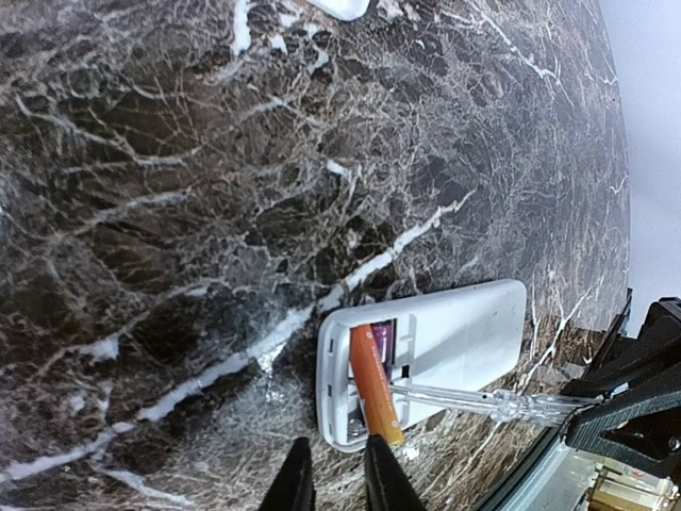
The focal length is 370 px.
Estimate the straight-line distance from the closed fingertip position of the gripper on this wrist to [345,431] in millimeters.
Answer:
29

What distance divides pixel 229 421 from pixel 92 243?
0.070 m

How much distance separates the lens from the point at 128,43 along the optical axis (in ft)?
0.263

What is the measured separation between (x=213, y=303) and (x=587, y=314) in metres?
0.405

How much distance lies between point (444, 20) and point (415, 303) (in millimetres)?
144

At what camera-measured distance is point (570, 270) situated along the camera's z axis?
0.928ft

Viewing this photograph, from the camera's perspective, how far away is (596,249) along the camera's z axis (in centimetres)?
34.1

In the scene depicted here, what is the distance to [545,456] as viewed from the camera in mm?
317

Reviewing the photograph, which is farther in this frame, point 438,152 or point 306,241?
point 438,152

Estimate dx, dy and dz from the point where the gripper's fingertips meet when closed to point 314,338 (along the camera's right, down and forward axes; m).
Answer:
(-0.008, -0.026, 0.034)

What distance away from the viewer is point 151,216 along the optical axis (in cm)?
9.1

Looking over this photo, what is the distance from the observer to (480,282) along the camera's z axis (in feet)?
0.610

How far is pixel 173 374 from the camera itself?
0.322 ft

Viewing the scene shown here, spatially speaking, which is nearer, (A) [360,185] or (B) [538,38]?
(A) [360,185]

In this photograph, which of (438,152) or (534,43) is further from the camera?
(534,43)

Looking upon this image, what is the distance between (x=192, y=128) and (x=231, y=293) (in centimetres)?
5.0

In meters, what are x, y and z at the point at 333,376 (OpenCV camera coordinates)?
(0.001, 0.040, 0.117)

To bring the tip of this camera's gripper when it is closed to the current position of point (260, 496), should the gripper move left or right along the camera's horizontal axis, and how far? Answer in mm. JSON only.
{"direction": "left", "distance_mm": 30}

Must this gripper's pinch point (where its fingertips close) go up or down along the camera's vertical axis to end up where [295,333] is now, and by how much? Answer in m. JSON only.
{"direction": "up", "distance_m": 0.028}

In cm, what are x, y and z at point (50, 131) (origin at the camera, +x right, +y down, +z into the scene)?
(-7.3, -3.3, 7.2)

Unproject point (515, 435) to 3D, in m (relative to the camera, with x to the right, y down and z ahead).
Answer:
(0.152, 0.148, 0.251)

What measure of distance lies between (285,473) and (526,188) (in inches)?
8.59

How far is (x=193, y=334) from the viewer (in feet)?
0.332

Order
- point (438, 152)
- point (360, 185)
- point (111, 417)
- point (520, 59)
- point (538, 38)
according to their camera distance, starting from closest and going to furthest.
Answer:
point (111, 417) → point (360, 185) → point (438, 152) → point (520, 59) → point (538, 38)

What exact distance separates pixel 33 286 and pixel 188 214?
4.9cm

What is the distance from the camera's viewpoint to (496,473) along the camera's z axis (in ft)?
0.794

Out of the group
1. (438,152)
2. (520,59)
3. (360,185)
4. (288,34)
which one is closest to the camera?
(288,34)
